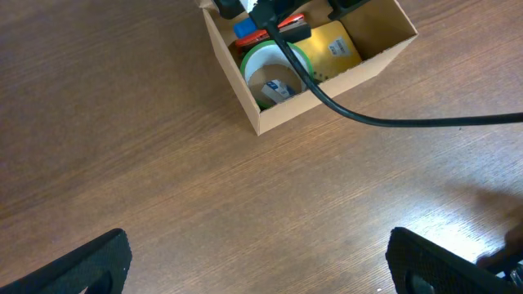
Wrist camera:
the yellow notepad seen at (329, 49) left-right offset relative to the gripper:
right by 9cm
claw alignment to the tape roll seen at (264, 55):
right by 0cm / up by 3cm
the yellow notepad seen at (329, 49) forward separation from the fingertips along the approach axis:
31cm
